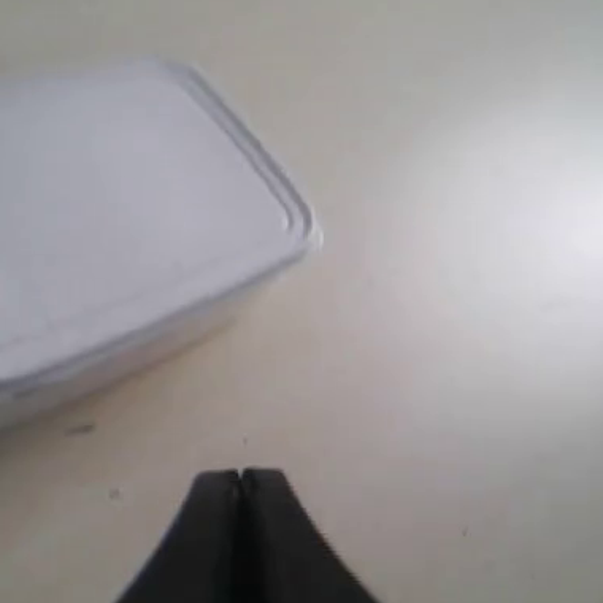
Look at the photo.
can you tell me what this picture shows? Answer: a white lidded container sits on a pale, slightly marked surface, with the dark tips of a gripper at the bottom edge.
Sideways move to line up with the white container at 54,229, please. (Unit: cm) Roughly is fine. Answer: Left: 7 cm
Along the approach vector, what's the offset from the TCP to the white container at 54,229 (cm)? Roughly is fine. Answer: Approx. 20 cm
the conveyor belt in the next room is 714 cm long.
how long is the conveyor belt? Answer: 714 cm
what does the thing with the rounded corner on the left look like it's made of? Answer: it looks like it's made of plastic.
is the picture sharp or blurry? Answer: pretty blurry
